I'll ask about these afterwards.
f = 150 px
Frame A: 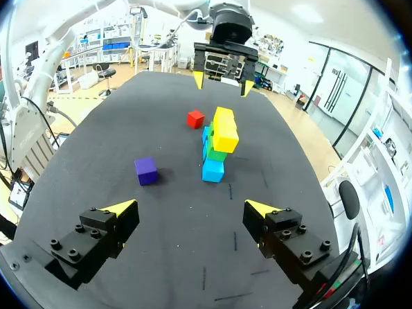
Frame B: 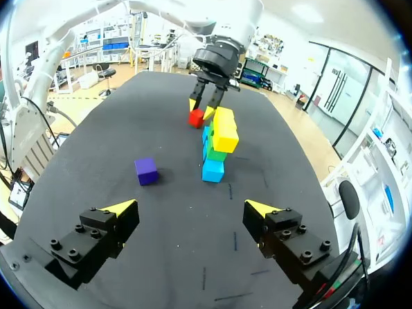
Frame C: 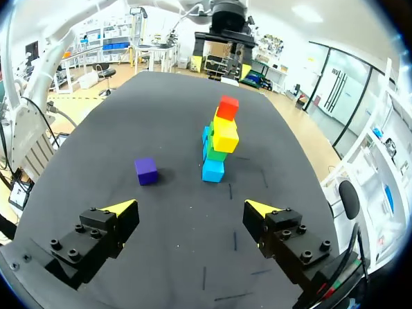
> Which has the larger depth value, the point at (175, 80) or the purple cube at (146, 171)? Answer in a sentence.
It would be the point at (175, 80).
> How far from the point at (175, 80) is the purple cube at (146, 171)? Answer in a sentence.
I'd say 50.4 cm.
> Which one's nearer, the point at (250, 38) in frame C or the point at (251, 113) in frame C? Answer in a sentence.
It's the point at (250, 38) in frame C.
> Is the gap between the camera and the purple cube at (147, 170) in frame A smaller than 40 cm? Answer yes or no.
yes
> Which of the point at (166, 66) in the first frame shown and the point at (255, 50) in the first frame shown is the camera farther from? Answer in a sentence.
The point at (166, 66) in the first frame shown lies farther out.
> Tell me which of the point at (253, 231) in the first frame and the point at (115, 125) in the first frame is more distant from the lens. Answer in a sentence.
The point at (115, 125) in the first frame sits farther back.
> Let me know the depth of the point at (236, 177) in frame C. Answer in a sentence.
It's about 27.6 cm away.
